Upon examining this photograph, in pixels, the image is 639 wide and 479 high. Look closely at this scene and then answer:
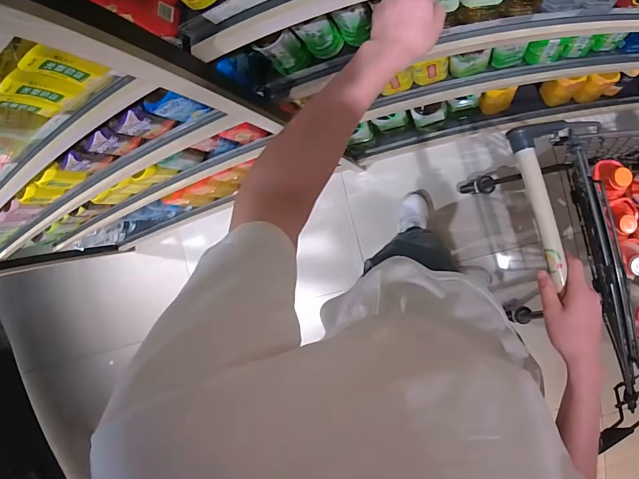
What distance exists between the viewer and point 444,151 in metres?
1.37

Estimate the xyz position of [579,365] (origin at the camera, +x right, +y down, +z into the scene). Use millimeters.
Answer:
(306, 151, 396)

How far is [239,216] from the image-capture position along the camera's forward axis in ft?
1.28

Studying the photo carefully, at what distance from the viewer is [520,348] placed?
1.687 feet

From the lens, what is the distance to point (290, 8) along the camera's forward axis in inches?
17.71

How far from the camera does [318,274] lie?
1595 mm

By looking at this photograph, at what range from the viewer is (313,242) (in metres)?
1.55

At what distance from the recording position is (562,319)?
423 millimetres

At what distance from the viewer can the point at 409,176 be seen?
1424 millimetres

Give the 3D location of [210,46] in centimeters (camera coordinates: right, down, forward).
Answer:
(-15.8, -24.9, 48.0)

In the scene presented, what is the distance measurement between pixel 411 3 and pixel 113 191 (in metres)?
0.95

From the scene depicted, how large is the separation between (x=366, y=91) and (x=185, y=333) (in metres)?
0.32

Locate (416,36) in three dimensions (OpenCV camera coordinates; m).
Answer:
(0.103, -0.252, 0.445)

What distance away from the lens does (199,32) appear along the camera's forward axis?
1.573 ft
